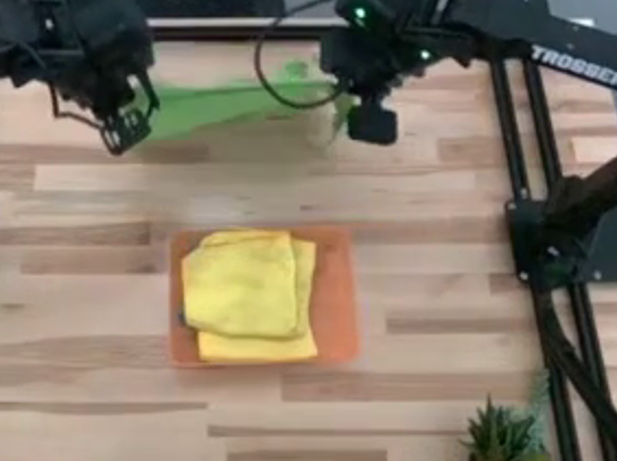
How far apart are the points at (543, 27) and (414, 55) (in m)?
0.133
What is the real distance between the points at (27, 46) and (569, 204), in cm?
68.4
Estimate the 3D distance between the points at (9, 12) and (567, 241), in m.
0.750
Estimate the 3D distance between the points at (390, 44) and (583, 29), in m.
0.193
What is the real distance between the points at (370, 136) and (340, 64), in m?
0.097
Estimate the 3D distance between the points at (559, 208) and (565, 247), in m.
0.072
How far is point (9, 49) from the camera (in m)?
0.668
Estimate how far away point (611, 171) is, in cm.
80.8
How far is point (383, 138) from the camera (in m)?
0.822
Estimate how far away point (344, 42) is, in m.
0.799
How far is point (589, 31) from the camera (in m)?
0.667
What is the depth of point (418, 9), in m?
0.715
